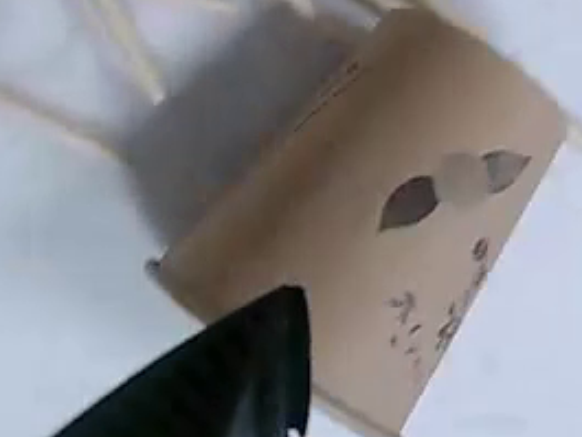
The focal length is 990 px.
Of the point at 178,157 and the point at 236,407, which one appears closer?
the point at 236,407

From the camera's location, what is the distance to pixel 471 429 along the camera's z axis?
29.8 centimetres

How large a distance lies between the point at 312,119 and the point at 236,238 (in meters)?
0.035

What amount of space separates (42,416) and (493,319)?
0.127 meters

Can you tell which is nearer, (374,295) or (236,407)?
(236,407)

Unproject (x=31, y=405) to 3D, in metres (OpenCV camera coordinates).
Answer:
(-0.066, 0.047, 0.259)

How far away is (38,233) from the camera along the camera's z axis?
247mm

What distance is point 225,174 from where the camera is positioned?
0.255 m

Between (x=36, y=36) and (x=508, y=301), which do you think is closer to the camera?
(x=36, y=36)

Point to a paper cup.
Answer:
(365, 220)

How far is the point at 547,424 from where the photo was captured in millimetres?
306

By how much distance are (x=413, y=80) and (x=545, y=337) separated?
114 millimetres

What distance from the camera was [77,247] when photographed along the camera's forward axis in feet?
0.820

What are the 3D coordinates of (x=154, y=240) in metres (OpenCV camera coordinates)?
(-0.034, 0.006, 0.255)

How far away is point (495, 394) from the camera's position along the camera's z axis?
0.975 ft

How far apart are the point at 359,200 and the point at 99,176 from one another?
72 mm

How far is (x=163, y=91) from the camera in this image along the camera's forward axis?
244 millimetres

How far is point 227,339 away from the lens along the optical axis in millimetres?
126
